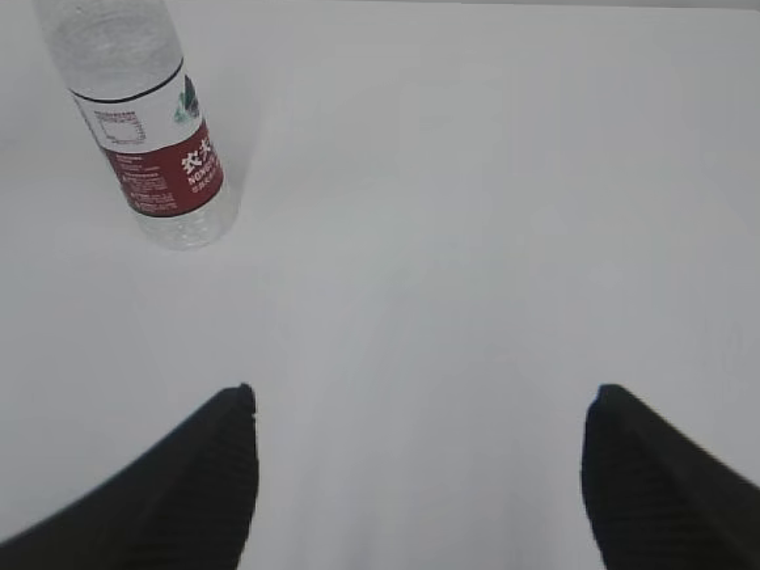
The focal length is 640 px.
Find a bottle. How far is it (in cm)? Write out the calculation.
Position in the image: (142, 114)
Edge pixels: (88, 127), (192, 85)
Size in the image = sqrt((192 - 88)^2 + (127 - 85)^2) = 112 px
Actual size: about 5.9 cm
Distance from the camera = focal length * actual size / size in the image = 640 * 5.9 / 112 = 33.7 cm
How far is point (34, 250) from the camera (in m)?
0.428
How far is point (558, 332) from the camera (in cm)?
38.7
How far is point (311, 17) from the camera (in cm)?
59.5
